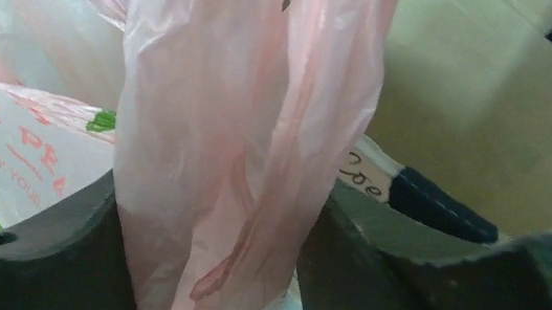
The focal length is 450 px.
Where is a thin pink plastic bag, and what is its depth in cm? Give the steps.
Pixel: (251, 84)
Edge pixels: (127, 19), (366, 124)
Size in pixels = sqrt((366 - 127)^2 + (124 - 19)^2) = 261 px
True size ≈ 5.1 cm
Distance = focal length * true size / size in pixels = 450 * 5.1 / 261 = 8.8 cm
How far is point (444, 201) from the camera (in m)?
0.155
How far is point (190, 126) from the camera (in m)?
0.088
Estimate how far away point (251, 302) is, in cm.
11.2
